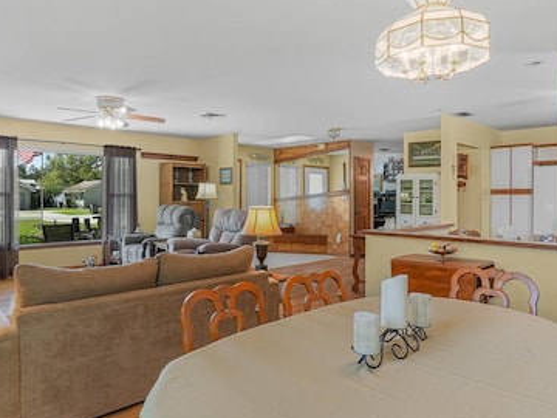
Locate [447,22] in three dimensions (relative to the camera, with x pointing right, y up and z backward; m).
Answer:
(0.69, 0.76, -1.77)

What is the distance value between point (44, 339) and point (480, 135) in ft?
22.1

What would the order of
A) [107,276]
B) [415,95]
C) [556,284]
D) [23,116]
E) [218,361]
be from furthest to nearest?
[23,116] > [415,95] > [556,284] > [107,276] > [218,361]

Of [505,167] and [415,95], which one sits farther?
[505,167]

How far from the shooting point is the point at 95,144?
758 centimetres

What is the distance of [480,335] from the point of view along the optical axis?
1.84 metres

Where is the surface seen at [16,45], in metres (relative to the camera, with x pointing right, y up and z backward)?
(-2.05, 1.27, -3.32)

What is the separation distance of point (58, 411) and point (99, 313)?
54 cm

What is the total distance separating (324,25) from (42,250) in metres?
6.18

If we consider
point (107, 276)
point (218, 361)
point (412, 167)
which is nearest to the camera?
point (218, 361)

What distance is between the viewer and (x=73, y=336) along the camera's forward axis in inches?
94.8

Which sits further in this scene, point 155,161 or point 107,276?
point 155,161

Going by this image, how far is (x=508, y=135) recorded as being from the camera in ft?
24.9

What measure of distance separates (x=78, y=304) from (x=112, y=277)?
0.25 meters

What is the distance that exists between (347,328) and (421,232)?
125 inches

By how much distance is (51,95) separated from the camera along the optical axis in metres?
4.98

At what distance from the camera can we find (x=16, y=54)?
354 centimetres

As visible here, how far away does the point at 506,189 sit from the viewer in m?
7.12

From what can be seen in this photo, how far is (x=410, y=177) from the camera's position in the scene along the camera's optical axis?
7.51m

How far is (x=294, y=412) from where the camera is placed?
1.20 meters

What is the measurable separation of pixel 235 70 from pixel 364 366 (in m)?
3.22

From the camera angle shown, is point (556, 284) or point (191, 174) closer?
point (556, 284)

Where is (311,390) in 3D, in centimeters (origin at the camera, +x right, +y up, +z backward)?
(10, -54, -133)
